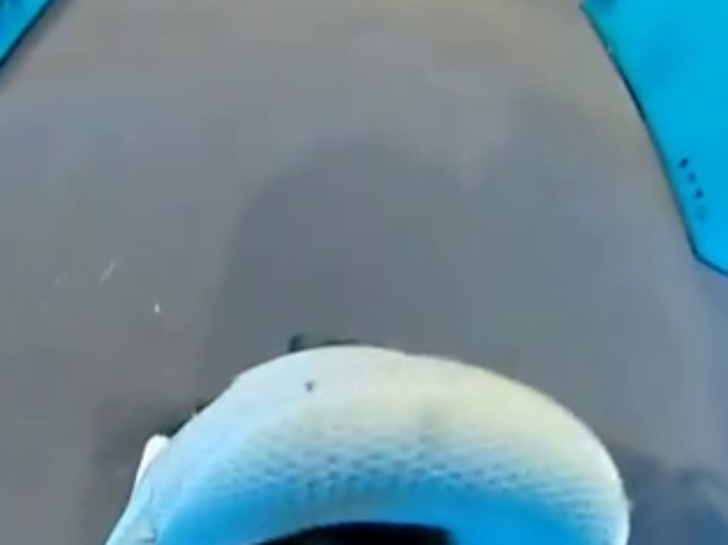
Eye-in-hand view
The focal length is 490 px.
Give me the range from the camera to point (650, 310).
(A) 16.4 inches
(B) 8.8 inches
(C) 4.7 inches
(B) 8.8 inches
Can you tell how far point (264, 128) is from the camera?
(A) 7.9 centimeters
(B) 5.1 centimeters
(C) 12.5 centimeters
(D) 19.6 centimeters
(D) 19.6 centimeters
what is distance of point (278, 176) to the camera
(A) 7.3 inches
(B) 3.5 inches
(A) 7.3 inches
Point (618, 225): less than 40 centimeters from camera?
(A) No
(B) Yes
(B) Yes
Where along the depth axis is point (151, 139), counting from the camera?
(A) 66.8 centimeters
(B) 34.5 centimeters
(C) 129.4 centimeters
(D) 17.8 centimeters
(D) 17.8 centimeters
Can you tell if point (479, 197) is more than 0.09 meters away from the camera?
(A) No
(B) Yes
(B) Yes
